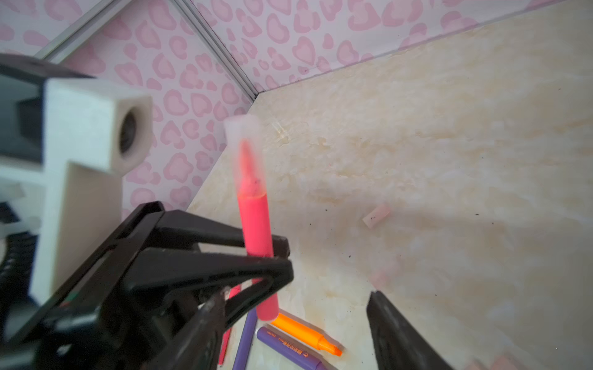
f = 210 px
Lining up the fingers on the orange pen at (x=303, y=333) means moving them 1 centimetre to the right and 17 centimetres down.
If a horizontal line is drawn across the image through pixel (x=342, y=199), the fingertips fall below it.
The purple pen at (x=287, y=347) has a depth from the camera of 25 centimetres.
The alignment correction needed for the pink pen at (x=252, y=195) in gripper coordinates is 2 centimetres left and 4 centimetres up.
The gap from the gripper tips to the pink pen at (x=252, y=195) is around 5 centimetres.
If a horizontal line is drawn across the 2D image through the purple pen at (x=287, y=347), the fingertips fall above it.
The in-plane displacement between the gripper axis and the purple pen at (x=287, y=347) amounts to 1 centimetre to the left and 19 centimetres down.
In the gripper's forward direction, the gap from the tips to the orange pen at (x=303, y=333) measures 9 centimetres.
